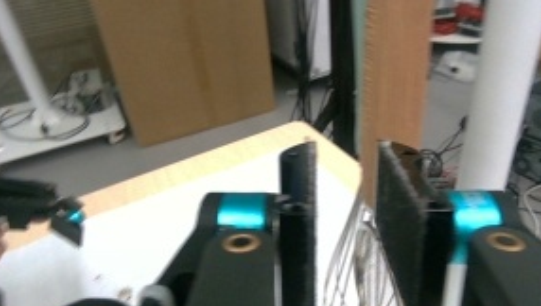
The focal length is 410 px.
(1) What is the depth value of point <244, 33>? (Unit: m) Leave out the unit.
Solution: 2.00
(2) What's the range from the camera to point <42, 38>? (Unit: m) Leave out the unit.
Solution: 2.31
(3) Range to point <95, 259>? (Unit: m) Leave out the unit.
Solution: 0.57
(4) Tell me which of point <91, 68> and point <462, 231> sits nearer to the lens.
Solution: point <462, 231>
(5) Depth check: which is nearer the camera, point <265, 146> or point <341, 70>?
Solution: point <265, 146>
